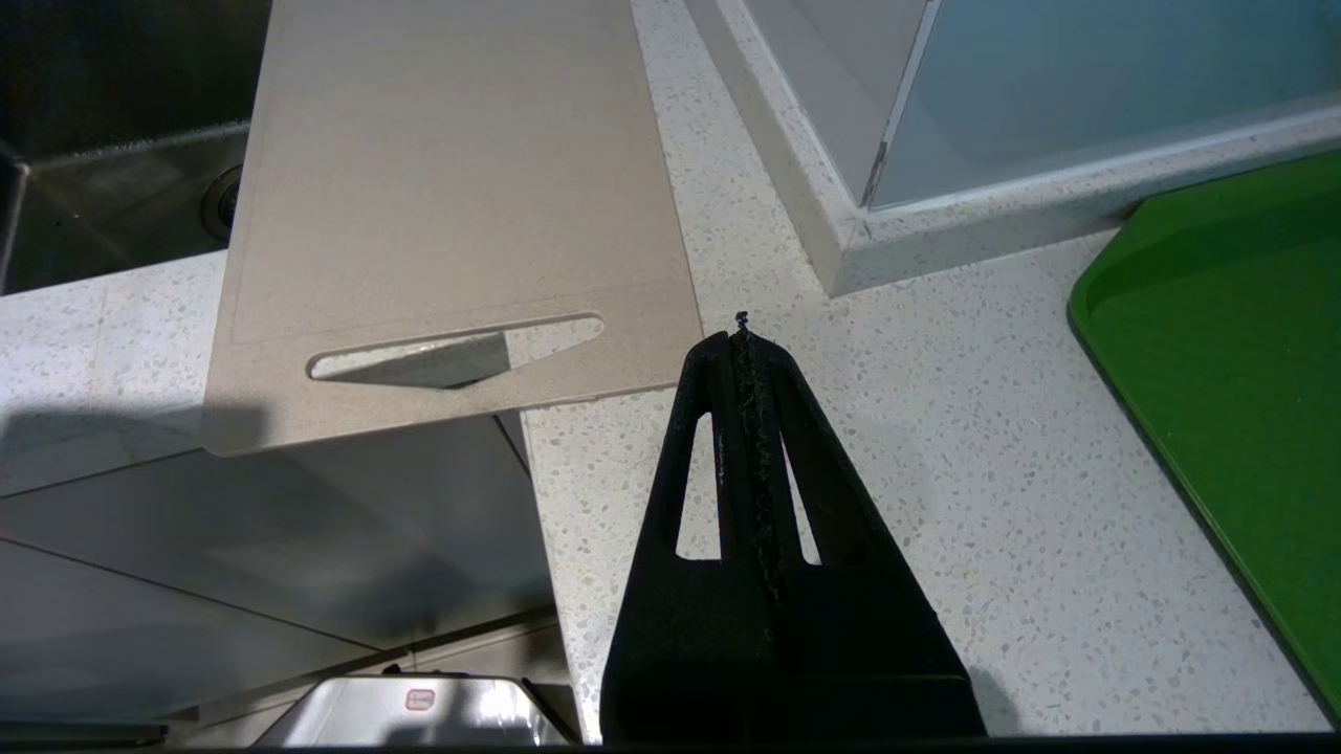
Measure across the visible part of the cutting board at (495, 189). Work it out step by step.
True span ≈ 26.7 cm
Endpoints: (233, 231), (664, 163)
Span in the image = √((664 − 233)² + (231 − 163)²) = 436 px
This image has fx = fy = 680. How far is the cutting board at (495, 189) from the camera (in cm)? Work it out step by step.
Distance from the camera = focal length × true span ÷ span in the image = 680 × 26.7 ÷ 436 = 41.6 cm
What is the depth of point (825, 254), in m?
0.35
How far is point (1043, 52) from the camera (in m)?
0.27
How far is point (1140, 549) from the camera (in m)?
0.28
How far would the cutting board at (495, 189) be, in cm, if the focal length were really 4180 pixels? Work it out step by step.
Distance from the camera = focal length × true span ÷ span in the image = 4180 × 26.7 ÷ 436 = 256.0 cm
